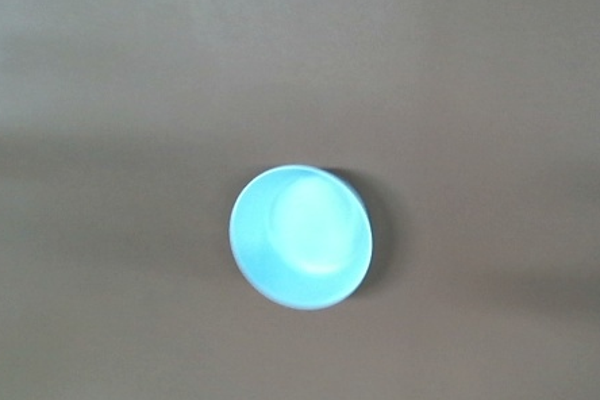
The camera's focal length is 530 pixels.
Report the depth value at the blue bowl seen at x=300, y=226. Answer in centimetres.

45.7

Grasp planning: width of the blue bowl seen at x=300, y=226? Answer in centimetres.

12.0

